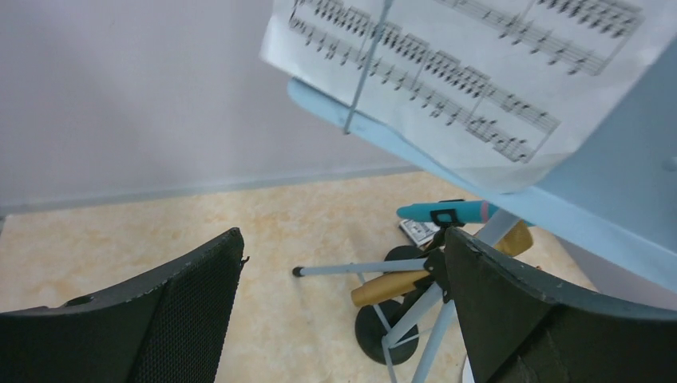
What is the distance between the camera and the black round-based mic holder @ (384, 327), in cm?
57.3 centimetres.
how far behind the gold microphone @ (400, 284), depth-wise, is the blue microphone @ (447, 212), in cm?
9.6 centimetres.
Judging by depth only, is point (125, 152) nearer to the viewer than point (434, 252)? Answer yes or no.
No.
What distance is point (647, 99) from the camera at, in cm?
17.7 centimetres.
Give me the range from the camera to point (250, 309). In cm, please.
57.3 centimetres.
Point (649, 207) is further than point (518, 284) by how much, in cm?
11.4 centimetres.
